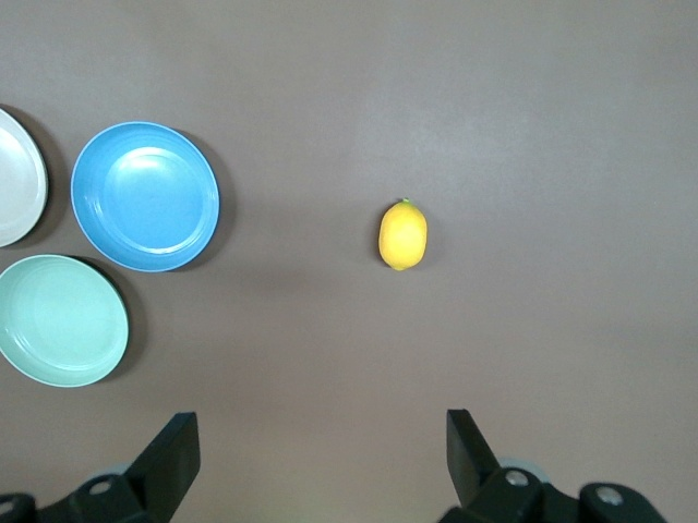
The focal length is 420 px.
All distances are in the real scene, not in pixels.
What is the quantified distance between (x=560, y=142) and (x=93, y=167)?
24.32 inches

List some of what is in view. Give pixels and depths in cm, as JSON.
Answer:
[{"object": "blue plate", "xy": [144, 196], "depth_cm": 57.0}]

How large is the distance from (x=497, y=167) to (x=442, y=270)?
0.516 feet

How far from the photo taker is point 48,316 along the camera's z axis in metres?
0.61

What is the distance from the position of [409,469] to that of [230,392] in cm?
30.0

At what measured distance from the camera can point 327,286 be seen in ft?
1.97

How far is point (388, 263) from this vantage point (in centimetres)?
53.9

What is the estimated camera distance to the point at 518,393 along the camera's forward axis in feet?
2.04

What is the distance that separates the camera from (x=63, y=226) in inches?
23.22

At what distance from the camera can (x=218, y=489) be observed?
2.194 ft

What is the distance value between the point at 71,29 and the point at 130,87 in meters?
0.10

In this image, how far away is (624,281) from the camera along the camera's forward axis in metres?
0.59

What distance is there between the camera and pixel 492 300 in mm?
597

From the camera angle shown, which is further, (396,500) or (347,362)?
(396,500)

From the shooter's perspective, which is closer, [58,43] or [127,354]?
[58,43]

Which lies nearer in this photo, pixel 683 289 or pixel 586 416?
pixel 683 289

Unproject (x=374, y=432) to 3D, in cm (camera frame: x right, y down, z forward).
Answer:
(3.5, 25.7, 64.1)

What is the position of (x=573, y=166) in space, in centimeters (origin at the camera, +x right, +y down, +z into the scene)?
(29.5, -12.9, 55.8)
